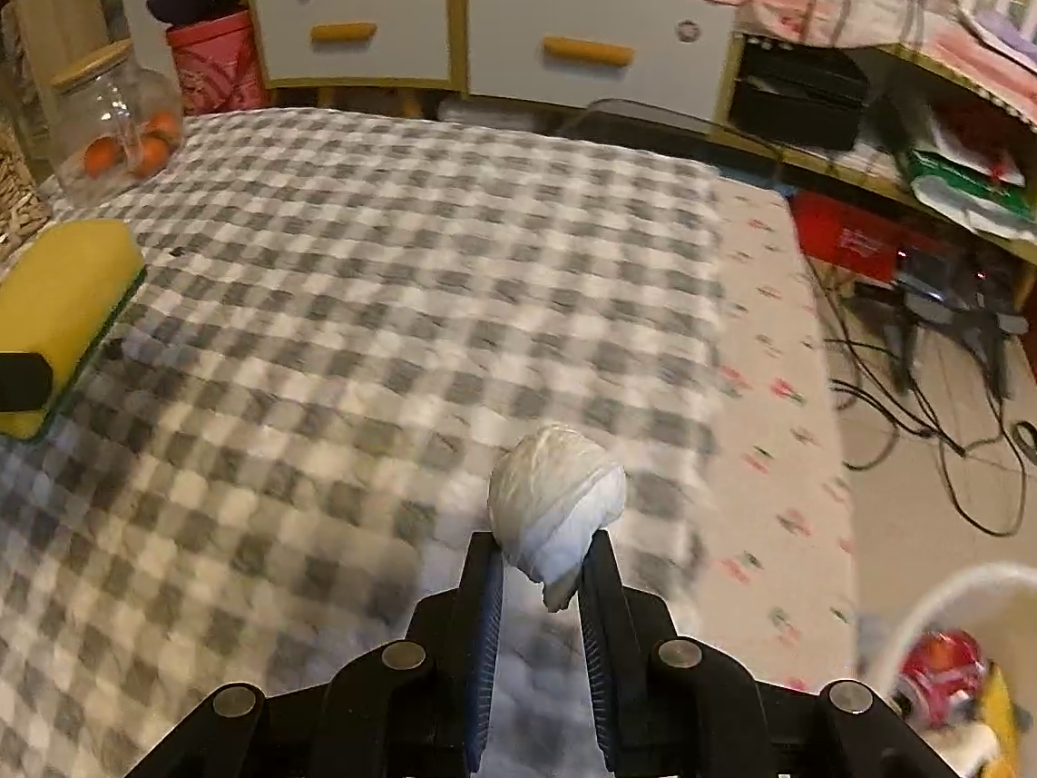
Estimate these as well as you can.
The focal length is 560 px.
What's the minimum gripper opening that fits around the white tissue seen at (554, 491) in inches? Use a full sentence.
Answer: From the image, the width of the white tissue seen at (554, 491) is estimated at 1.0 inches.
